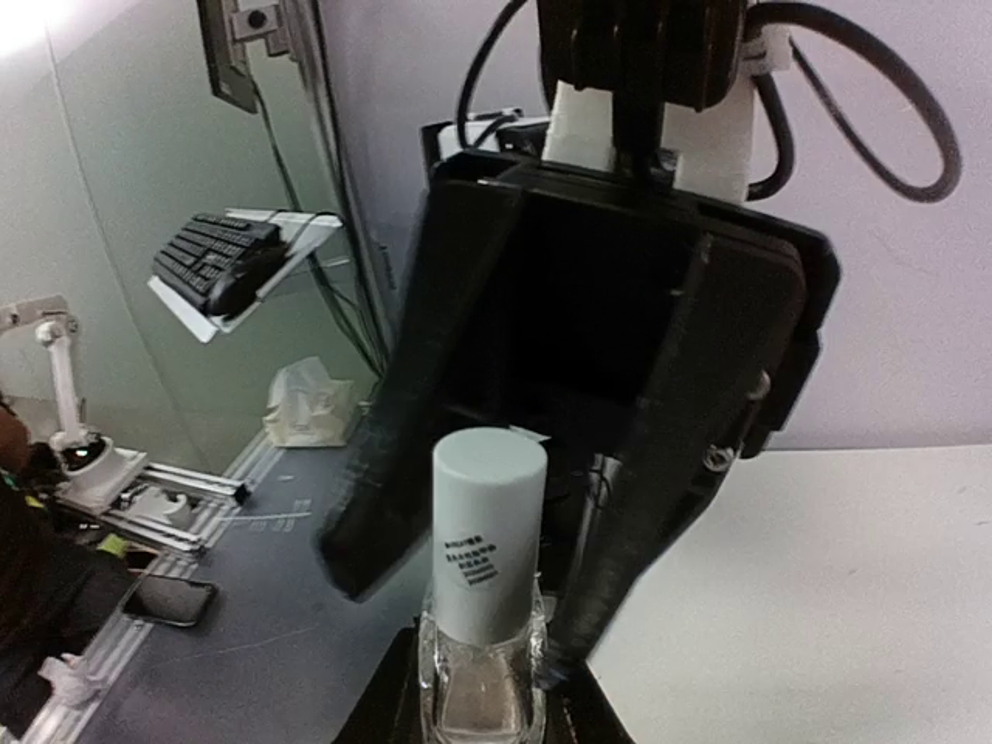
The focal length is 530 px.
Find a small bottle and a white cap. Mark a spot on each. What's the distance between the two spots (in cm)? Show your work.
Small bottle: at (484, 634), depth ≈ 7.2 cm
White cap: at (490, 471), depth ≈ 6.7 cm
Difference in the image plane ≈ 2.6 cm
Depth difference = 7.2 - 6.7 = 0.5 cm
Total distance = √(difference in the image plane² + depth difference²) = √(2.6² + 0.5²) = 2.6 cm
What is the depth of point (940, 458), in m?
0.56
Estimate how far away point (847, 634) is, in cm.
40.7
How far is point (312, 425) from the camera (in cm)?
81.6
